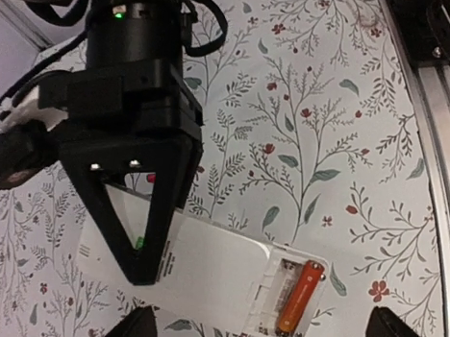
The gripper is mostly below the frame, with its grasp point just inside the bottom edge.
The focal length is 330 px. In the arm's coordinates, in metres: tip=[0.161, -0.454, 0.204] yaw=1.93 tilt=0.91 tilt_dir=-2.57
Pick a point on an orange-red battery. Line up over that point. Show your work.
Orange-red battery: pixel (312, 274)
Going straight down, the gripper lands at: (299, 319)
Gap right in the picture ≈ 0.009 m
Gap up in the picture ≈ 0.023 m
Picture right, in the arm's axes = (cos(yaw), sin(yaw)) = (cos(1.93), sin(1.93)) = (-0.352, 0.936)
Picture up, in the arm's axes = (-sin(yaw), cos(yaw)) = (-0.936, -0.352)
Move = gap right * picture right + gap up * picture up = 0.009 * (-0.352, 0.936) + 0.023 * (-0.936, -0.352) = (-0.025, 0.000) m
Goal = tip + move = (0.161, -0.454) + (-0.025, 0.000) = (0.136, -0.454) m
Distance to move = sqrt((-0.025)^2 + 0.000^2) = 0.025 m
Already lined up (within 0.02 m)? 0.025 >= 0.02, so no
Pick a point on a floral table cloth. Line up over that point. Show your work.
Floral table cloth: pixel (312, 166)
Going straight down, the gripper lands at: (299, 319)
Gap right in the picture ≈ -0.002 m
Gap up in the picture ≈ 0.143 m
Picture right, in the arm's axes = (cos(yaw), sin(yaw)) = (cos(1.93), sin(1.93)) = (-0.352, 0.936)
Picture up, in the arm's axes = (-sin(yaw), cos(yaw)) = (-0.936, -0.352)
Move = gap right * picture right + gap up * picture up = -0.002 * (-0.352, 0.936) + 0.143 * (-0.936, -0.352) = (-0.133, -0.052) m
Goal = tip + move = (0.161, -0.454) + (-0.133, -0.052) = (0.028, -0.506) m
Distance to move = sqrt((-0.133)^2 + (-0.052)^2) = 0.143 m
Already lined up (within 0.02 m)? 0.143 >= 0.02, so no
